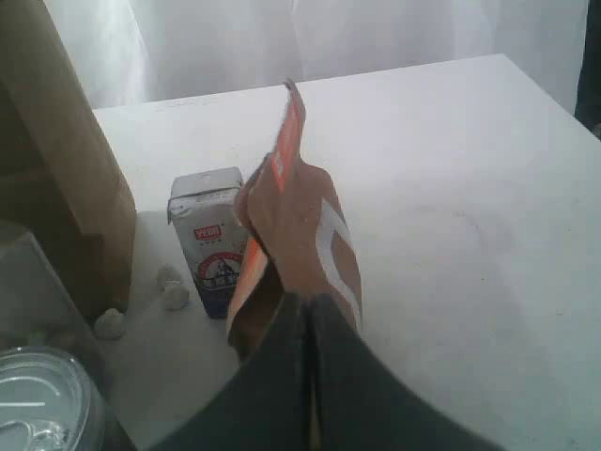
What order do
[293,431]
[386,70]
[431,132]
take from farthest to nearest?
1. [386,70]
2. [431,132]
3. [293,431]

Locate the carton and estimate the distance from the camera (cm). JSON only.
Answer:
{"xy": [212, 240], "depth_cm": 30.3}

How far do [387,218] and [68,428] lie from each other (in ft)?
1.023

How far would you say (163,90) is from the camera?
2.642ft

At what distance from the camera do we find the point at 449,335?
1.015 feet

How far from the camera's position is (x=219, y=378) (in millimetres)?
305

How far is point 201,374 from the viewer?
30.9 cm

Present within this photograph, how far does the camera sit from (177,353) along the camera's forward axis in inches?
12.83

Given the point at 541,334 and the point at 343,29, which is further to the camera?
the point at 343,29

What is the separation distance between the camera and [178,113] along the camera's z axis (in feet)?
2.316

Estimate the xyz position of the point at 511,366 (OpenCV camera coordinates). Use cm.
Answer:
(12.9, 9.9, 28.5)

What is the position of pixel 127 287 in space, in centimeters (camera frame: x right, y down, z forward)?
(-14.0, 6.7, 37.8)

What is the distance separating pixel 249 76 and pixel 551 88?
1.685 feet

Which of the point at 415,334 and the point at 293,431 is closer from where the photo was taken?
the point at 293,431

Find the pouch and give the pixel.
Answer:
(297, 225)

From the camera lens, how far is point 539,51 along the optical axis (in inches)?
29.63

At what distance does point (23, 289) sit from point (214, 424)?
0.231m

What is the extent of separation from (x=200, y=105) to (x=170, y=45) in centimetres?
12.9

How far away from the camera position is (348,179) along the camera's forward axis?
0.481 m
